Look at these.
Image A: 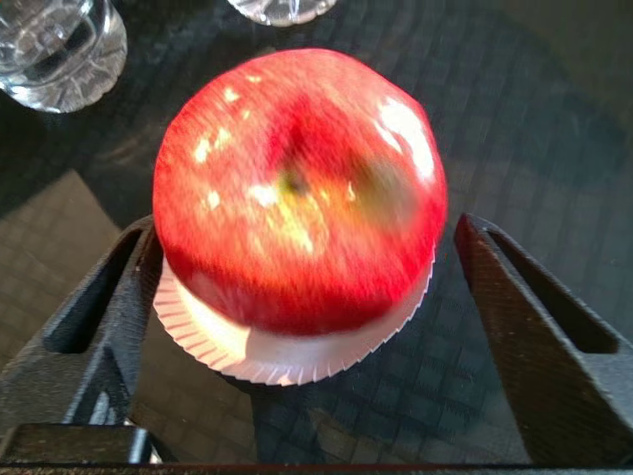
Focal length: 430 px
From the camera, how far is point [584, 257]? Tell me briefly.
The depth of point [584, 257] is 5.6 inches.
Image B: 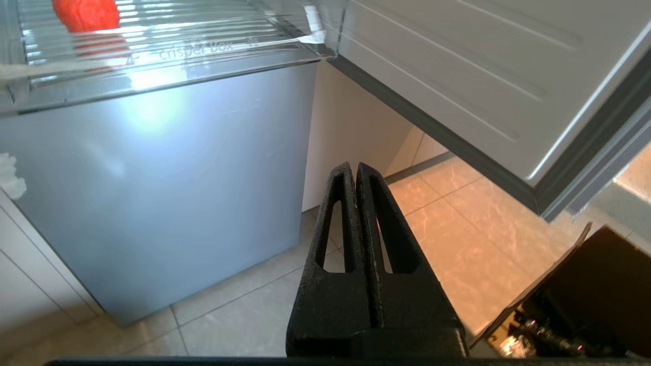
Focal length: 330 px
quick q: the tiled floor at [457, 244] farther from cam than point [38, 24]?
Yep
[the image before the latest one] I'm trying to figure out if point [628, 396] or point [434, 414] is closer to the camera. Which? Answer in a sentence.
Comparing how far point [628, 396] and point [434, 414] are from the camera, the nearer is point [628, 396].
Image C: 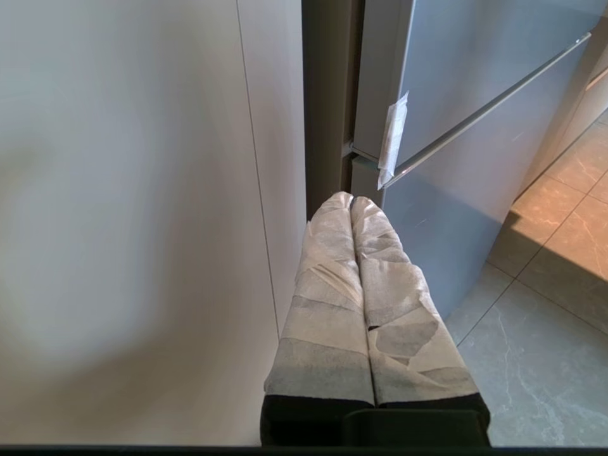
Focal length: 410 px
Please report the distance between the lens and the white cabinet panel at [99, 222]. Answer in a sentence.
From the lens, the white cabinet panel at [99, 222] is about 12.0 inches away.
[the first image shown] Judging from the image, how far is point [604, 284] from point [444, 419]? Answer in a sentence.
In the real scene, point [604, 284] and point [444, 419] are separated by 2.6 inches, point to point.
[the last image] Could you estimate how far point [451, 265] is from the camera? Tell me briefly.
Measured from the camera, point [451, 265] is 34.0 inches away.
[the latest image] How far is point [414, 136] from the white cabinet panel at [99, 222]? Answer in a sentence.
A string stretched from point [414, 136] to the white cabinet panel at [99, 222] would measure 12.8 inches.
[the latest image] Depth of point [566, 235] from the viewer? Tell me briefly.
Point [566, 235] lies at roughly 55.4 inches from the camera.
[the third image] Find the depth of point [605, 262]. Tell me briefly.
Point [605, 262] appears at a camera distance of 52.4 inches.
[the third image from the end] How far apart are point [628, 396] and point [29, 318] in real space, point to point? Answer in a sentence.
Measured point to point, point [628, 396] and point [29, 318] are 7.7 inches apart.
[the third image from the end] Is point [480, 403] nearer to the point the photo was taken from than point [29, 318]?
Yep
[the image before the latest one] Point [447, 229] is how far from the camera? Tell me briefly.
The image puts point [447, 229] at a depth of 53.9 inches.
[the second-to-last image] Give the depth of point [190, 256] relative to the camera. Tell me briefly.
The z-distance from the camera to point [190, 256] is 36.0 inches.
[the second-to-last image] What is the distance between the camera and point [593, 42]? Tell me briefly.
The camera is separated from point [593, 42] by 11.1 inches.
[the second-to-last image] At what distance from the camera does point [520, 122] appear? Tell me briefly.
Point [520, 122] lies at roughly 14.4 inches from the camera.
